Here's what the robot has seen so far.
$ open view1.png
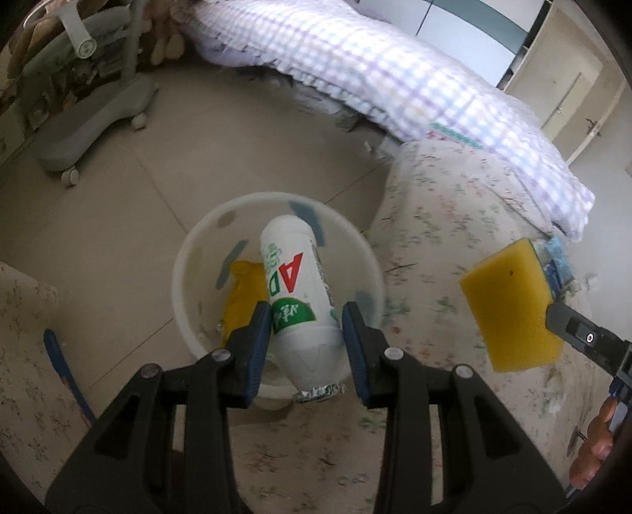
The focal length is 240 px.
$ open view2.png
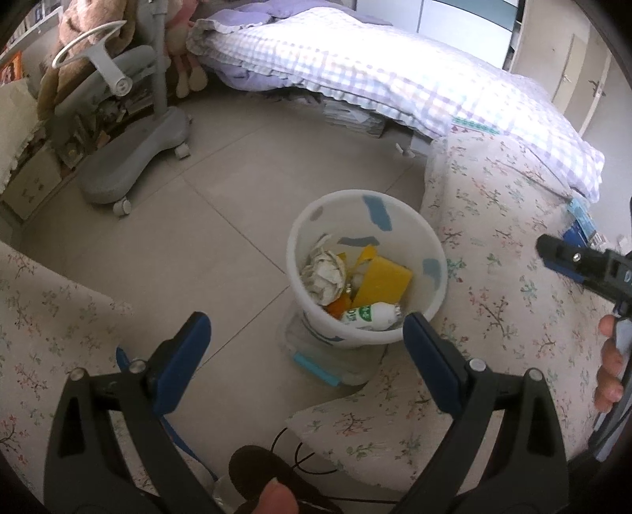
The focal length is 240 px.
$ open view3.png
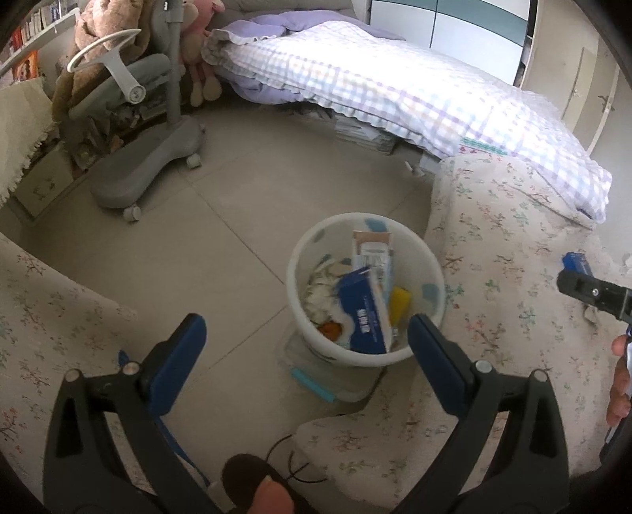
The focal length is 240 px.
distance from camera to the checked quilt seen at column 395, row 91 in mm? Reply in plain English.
The distance from the camera to the checked quilt seen at column 395, row 91 is 508 millimetres.
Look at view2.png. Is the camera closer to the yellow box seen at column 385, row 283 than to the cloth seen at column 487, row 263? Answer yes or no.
No
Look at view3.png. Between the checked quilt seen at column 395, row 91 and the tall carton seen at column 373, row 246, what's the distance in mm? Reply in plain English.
The distance from the checked quilt seen at column 395, row 91 to the tall carton seen at column 373, row 246 is 487 millimetres.
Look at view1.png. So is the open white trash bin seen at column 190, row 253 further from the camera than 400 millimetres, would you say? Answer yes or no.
No
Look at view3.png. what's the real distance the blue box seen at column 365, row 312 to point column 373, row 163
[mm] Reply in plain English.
Straight-line distance, the blue box seen at column 365, row 312 to point column 373, row 163: 761 millimetres.
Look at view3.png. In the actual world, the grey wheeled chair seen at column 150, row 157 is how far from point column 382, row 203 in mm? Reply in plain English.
Going straight from the grey wheeled chair seen at column 150, row 157 to point column 382, row 203 covers 861 millimetres.
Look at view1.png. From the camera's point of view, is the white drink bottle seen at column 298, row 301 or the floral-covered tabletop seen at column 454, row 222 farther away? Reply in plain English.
Comparing the white drink bottle seen at column 298, row 301 and the floral-covered tabletop seen at column 454, row 222, the more distant object is the floral-covered tabletop.
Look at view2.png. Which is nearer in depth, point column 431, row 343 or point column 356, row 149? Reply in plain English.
Of point column 431, row 343 and point column 356, row 149, the shallower in depth is point column 431, row 343.
